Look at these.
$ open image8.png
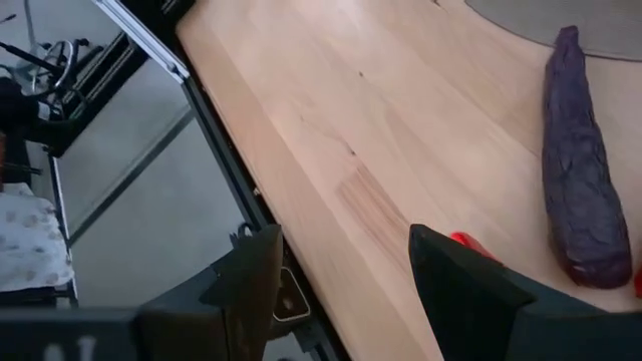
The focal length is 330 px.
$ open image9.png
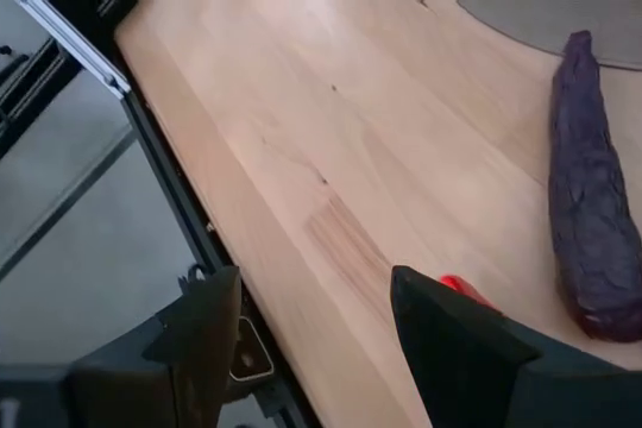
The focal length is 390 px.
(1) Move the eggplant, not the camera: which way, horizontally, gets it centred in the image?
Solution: Left
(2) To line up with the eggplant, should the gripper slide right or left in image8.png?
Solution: Right
